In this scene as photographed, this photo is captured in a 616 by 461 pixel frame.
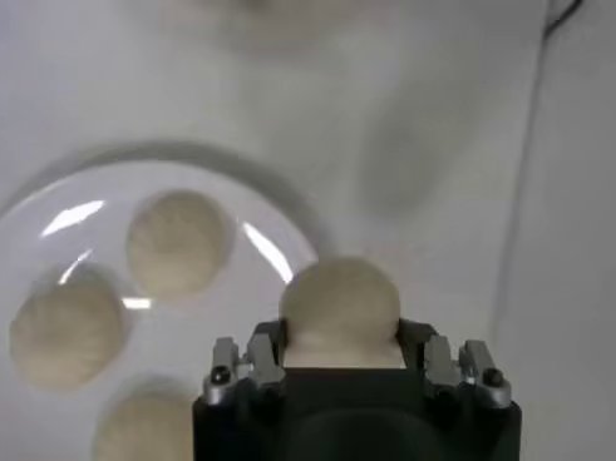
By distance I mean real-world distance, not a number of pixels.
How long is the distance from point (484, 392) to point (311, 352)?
3.54 inches

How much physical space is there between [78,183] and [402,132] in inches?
12.31

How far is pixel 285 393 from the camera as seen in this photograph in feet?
0.483

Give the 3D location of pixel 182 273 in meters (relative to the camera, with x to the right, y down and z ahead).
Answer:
(-0.116, 0.040, 0.384)

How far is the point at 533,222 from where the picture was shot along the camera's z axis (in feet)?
1.511

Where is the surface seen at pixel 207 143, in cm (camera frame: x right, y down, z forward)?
(-9.4, -8.2, 39.2)

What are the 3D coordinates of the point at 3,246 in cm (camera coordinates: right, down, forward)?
(-25.5, 1.3, 35.0)

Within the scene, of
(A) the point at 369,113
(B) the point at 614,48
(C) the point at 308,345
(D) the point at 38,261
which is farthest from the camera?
(B) the point at 614,48

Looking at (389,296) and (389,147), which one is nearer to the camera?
(389,296)

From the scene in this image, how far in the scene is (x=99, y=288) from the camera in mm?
372

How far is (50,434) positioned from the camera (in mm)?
371

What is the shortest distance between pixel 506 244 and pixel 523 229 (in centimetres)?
2.9

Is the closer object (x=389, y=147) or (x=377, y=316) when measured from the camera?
(x=377, y=316)

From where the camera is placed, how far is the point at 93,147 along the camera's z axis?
37.5 cm

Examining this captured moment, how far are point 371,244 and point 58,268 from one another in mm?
290

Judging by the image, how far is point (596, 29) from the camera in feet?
1.552

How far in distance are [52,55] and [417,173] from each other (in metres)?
0.359

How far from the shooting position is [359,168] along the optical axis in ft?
1.376

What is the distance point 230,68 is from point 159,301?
22.9 cm

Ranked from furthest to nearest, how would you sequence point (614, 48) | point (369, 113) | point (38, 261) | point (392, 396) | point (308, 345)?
point (614, 48), point (369, 113), point (38, 261), point (308, 345), point (392, 396)

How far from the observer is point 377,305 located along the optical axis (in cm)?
22.4

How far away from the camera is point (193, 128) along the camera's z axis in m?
0.389
